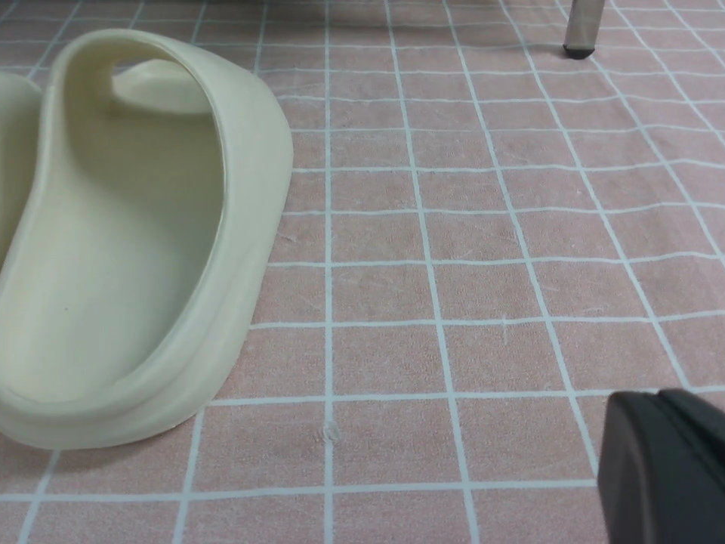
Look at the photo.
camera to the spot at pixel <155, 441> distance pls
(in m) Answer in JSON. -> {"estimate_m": 0.257}
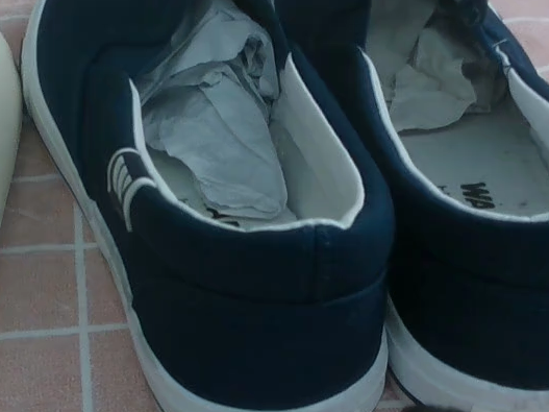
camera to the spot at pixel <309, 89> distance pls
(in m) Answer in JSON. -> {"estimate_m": 0.273}
